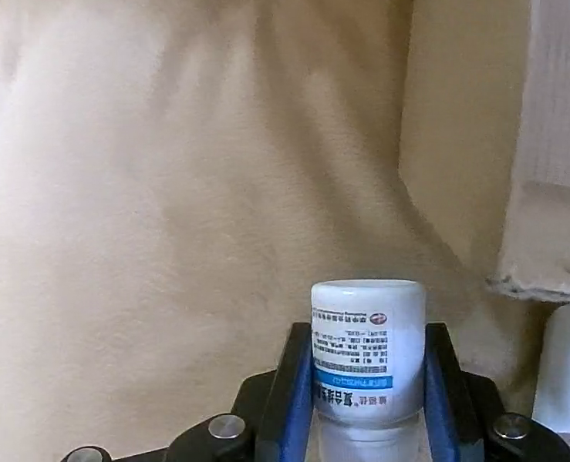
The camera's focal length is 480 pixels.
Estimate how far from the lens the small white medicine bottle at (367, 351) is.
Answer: approx. 95 millimetres
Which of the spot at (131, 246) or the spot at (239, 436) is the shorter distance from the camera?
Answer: the spot at (239, 436)
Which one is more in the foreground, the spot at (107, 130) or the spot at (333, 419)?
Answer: the spot at (333, 419)
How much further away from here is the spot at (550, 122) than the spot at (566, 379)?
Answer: approx. 24 millimetres
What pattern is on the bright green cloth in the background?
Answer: The cloth is plain tan, not green.
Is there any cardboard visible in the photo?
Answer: Yes, there is a piece of cardboard at the upper right.
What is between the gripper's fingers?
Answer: A white bottle with printed text is between the gripper's fingers.
